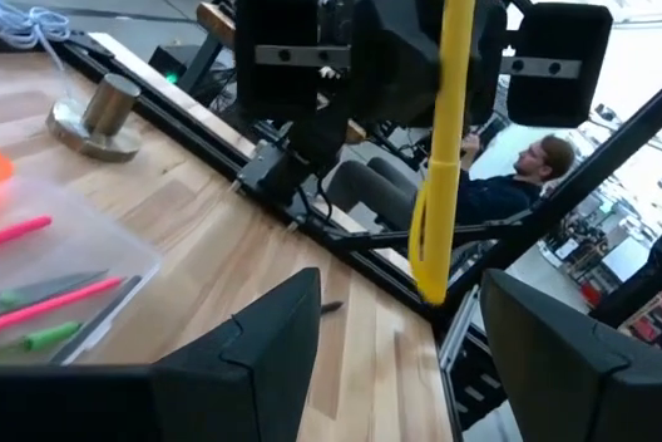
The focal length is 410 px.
Prompt: I'm trying to aim at the green pen at (x=43, y=339) — tell me the sideways and up/down shift. (in cm) No need to be exact.
Response: 23cm to the left, 11cm down

Prompt: Teleop check — nudging the hand 28cm forward, would it still be short of the green pen at (x=43, y=339)? (Y/N)
Response: N

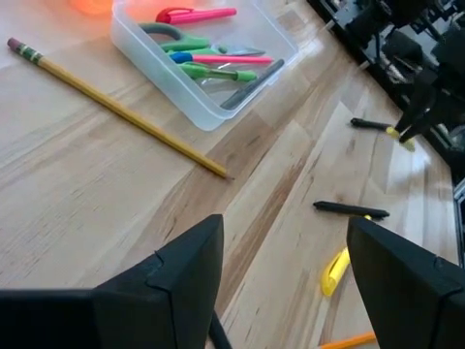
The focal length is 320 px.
Prompt: I'm trying to aim at the green pen — tell me the sideways and up/down shift. (in cm) No need to be exact.
Response: 3cm to the left, 4cm up

Prompt: Teleop check — nudging the hand 14cm forward, would it still be short of the green pen? (Y/N)
Response: Y

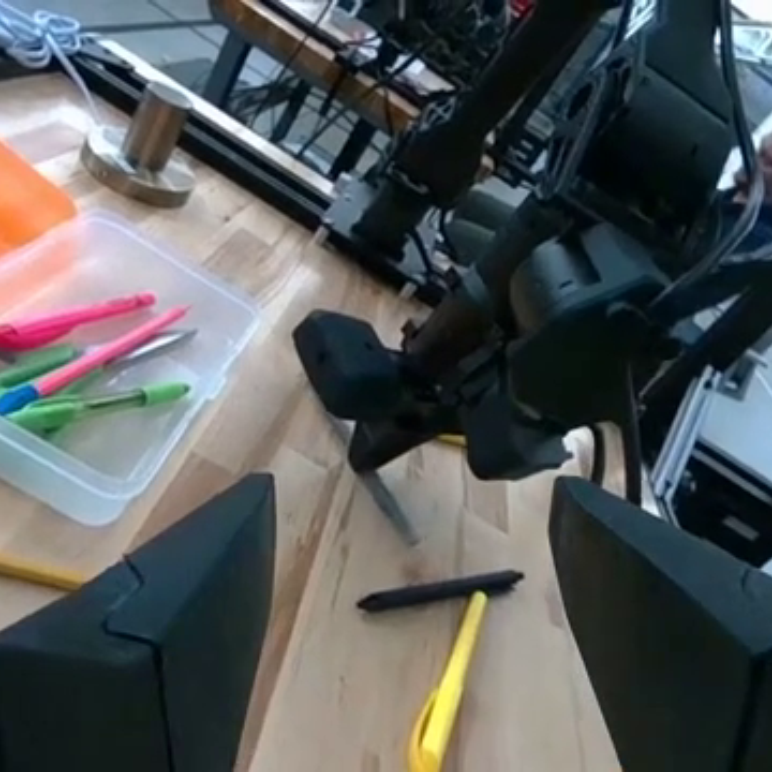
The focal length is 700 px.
Prompt: I'm trying to aim at the yellow pen at (x=429, y=740) — tell me the sideways and up/down shift. (in cm) No need to be exact.
Response: 2cm to the right, 21cm down

Prompt: Teleop check — nudging the hand 10cm forward, would it still be short of the pink pen at (x=16, y=335)? (Y/N)
Response: Y

